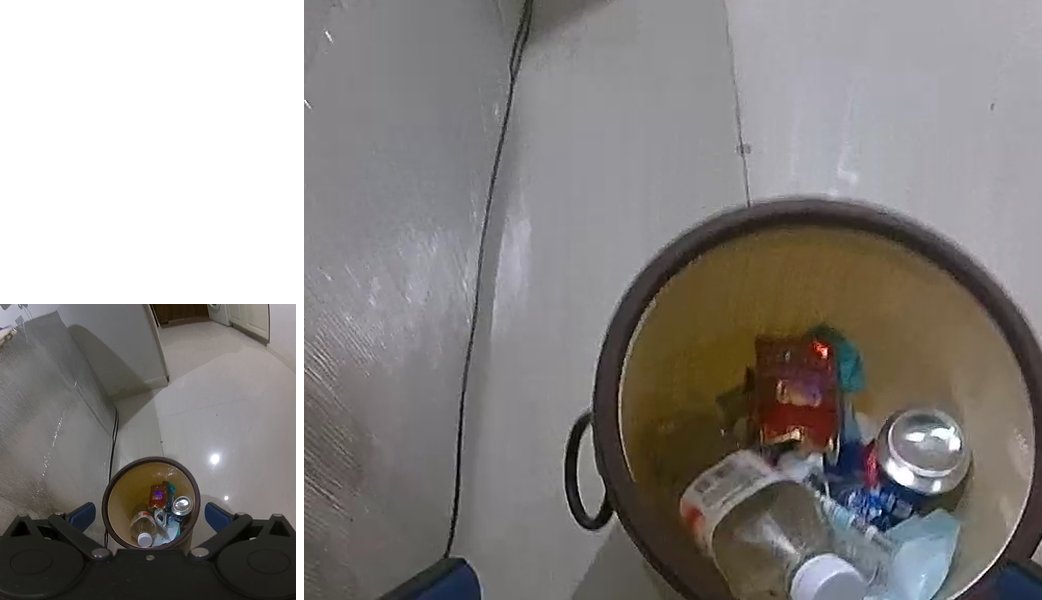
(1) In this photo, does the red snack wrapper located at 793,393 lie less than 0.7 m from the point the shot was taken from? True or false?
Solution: true
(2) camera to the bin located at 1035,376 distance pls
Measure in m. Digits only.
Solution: 0.388
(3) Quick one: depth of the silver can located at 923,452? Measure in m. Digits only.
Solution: 0.442
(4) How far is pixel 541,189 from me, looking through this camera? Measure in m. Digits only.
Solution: 0.738
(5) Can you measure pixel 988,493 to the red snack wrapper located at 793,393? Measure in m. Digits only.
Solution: 0.139
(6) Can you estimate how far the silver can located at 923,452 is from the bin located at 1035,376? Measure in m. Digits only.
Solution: 0.088
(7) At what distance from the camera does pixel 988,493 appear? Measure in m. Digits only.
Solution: 0.413
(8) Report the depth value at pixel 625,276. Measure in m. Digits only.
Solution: 0.699
